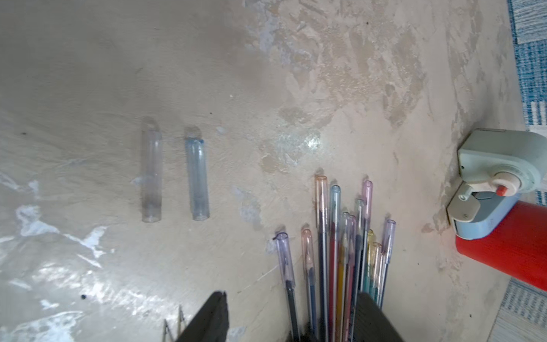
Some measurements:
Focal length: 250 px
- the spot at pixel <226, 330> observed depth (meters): 0.077
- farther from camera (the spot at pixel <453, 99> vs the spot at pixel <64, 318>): spot at pixel <453, 99>
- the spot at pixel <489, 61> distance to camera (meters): 0.350
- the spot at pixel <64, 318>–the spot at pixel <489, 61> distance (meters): 0.528
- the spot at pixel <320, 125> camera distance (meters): 0.208
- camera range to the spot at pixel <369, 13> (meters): 0.215
